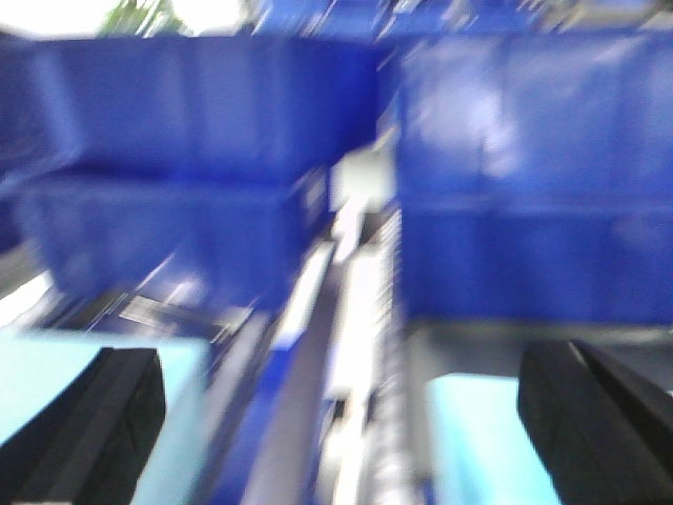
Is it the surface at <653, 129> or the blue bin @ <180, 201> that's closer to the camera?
The nearer one is the surface at <653, 129>.
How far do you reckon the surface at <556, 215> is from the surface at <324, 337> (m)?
Straight line: 0.284 meters.
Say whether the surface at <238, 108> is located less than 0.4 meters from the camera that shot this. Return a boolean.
False
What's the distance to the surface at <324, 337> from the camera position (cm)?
Its depth is about 59.7 centimeters.
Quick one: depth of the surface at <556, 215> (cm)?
53.7 centimeters or so.
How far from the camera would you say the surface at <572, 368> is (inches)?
It's 3.9 inches away.
